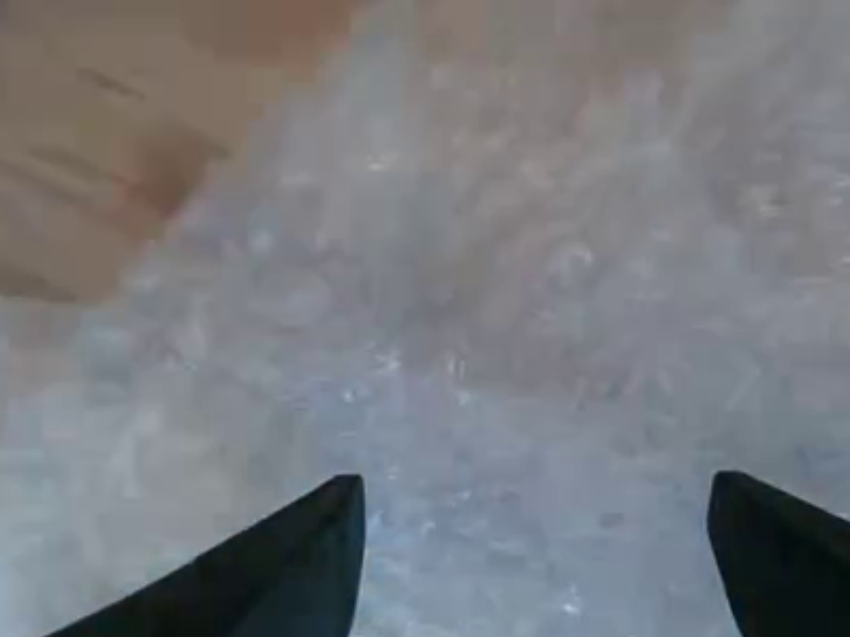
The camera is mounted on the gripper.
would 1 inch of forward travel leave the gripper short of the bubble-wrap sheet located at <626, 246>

yes

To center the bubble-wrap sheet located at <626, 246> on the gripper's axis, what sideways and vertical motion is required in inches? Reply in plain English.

Needs 0.7 inches to the right and 1.3 inches up to point at the bubble-wrap sheet located at <626, 246>.

